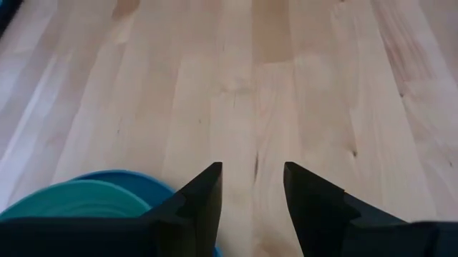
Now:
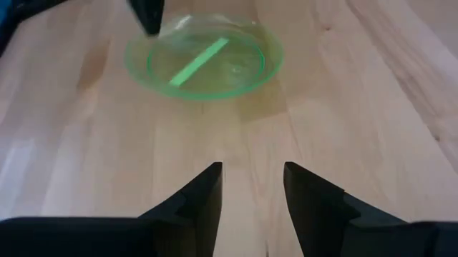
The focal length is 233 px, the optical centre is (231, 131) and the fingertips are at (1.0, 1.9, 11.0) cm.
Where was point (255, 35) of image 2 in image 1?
out of view
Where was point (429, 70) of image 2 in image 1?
[411, 44]
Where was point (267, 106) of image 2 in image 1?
[277, 52]
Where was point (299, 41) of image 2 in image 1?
[316, 6]
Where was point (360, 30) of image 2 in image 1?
[368, 6]
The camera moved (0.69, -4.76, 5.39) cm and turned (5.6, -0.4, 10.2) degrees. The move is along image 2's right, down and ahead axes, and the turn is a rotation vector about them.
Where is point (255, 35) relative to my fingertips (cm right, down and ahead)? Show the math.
In image 1: out of view, so can't triangulate
Depth ≈ 27.3 cm
Right of the camera = (x - centre x) × depth / focal length = (255 - 231) × 27.3 / 233 = 2.8 cm
Down from the camera = (y - centre y) × depth / focal length = (35 - 131) × 27.3 / 233 = -11.2 cm
Offset = (right, down, depth) - fingertips = (2.8, -11.2, 27.3) - (1.0, 1.9, 11.0) = (1.8, -13.1, 16.3) cm
Between the fingers? no
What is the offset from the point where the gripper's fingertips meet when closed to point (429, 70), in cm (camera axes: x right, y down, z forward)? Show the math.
In image 1: (411, 44)
Lens distortion: small
With the camera's turn undone = (411, 44) rotated by (-5.6, 0.4, -10.2) degrees = (391, 39)
Parallax in x = 391 - 429 = -38 px
Pixels from centre = 391 - 231 = 160 px
Depth = (focal length × move right - pixels from centre × move ahead) / parallax = (233 × 0.69 - 160 × 5.39) / (-38) = (160.77 - 862.4) / (-38) = -701.63 / (-38) = 18.5 cm
Right of the camera ≈ 16.0 cm
Down from the camera ≈ -4.9 cm
Offset = (right, down, depth) - fingertips = (16.0, -4.9, 18.5) - (1.0, 1.9, 11.0) = (15.0, -6.8, 7.5) cm
Between the fingers? no
